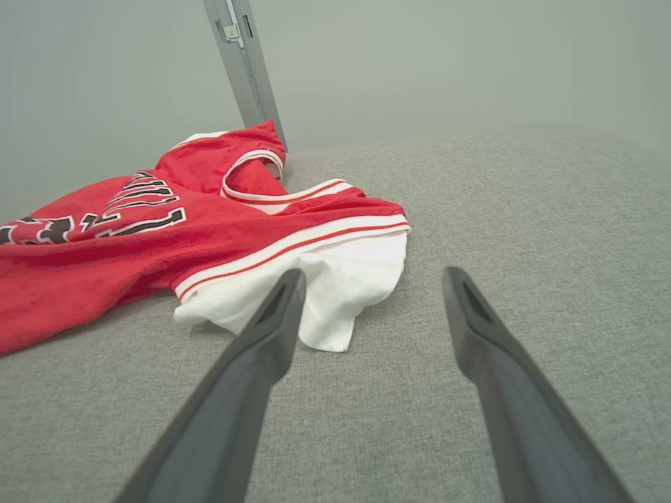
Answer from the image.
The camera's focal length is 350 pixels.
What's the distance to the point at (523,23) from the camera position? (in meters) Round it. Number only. 0.59
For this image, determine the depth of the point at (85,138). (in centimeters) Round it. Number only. 73
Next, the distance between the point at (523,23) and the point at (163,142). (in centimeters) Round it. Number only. 74
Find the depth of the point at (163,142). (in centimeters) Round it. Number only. 74
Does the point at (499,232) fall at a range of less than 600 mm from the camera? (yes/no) yes
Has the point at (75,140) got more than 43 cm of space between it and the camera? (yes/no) yes
